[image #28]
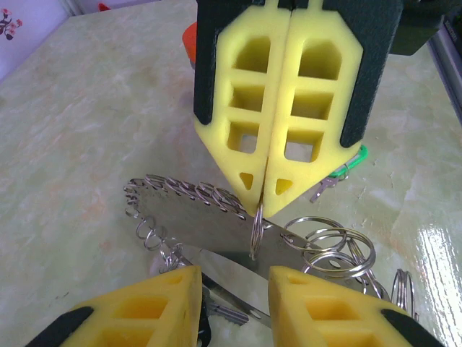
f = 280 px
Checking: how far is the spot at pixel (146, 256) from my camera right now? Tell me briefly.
The depth of the spot at pixel (146, 256) is 24.5 cm.
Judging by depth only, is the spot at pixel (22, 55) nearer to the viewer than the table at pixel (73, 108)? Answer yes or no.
no
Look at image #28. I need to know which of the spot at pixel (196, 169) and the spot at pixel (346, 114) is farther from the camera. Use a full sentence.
For the spot at pixel (196, 169) versus the spot at pixel (346, 114), the deeper object is the spot at pixel (196, 169).
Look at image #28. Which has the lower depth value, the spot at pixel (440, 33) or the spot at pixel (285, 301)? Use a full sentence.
Depth-wise, of the spot at pixel (440, 33) and the spot at pixel (285, 301), the nearer is the spot at pixel (285, 301).
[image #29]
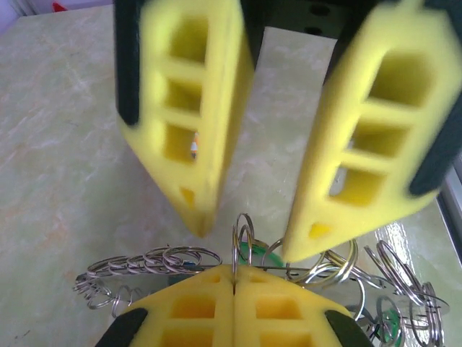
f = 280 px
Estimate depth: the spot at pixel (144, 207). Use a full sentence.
The spot at pixel (144, 207) lies at roughly 27.8 cm from the camera.
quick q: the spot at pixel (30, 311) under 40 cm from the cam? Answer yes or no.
yes
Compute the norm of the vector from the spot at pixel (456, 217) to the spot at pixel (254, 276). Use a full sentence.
The Euclidean distance from the spot at pixel (456, 217) to the spot at pixel (254, 276) measures 23.2 cm.
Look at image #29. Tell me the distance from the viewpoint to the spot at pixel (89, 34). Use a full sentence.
The spot at pixel (89, 34) has a depth from the camera of 53.0 cm.
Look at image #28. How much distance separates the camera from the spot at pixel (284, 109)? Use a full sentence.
The spot at pixel (284, 109) lies at roughly 8.2 cm from the camera.
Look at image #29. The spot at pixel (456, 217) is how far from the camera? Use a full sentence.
The spot at pixel (456, 217) is at a depth of 23.0 cm.
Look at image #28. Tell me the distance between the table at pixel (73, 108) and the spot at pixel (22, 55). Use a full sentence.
distance from the table at pixel (73, 108) to the spot at pixel (22, 55) is roughly 31.3 cm
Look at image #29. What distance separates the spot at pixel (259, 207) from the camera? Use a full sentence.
The camera sees the spot at pixel (259, 207) at a depth of 25.8 cm.
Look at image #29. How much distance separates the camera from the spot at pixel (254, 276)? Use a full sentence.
The camera sees the spot at pixel (254, 276) at a depth of 8.2 cm.
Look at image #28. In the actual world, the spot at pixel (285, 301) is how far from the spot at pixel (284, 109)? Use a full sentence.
The actual distance between the spot at pixel (285, 301) and the spot at pixel (284, 109) is close to 5.1 cm.
